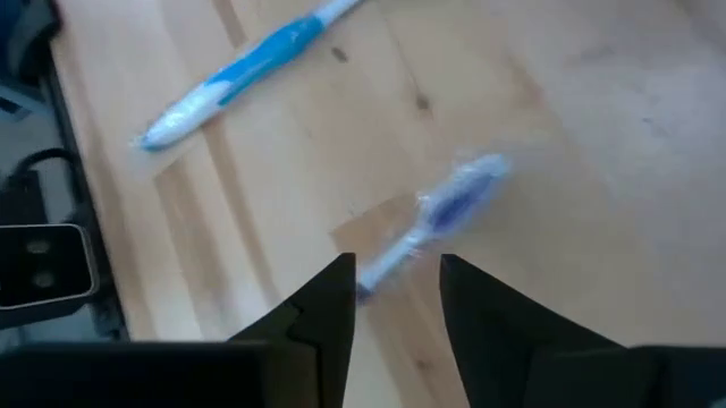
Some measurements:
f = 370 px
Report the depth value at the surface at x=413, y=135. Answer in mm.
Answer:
~132 mm
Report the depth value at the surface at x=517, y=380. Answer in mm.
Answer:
~61 mm
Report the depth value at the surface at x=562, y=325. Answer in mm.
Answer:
~63 mm
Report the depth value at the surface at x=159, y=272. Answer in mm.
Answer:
~192 mm
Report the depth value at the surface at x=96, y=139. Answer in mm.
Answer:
~221 mm
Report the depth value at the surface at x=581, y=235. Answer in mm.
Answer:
~108 mm
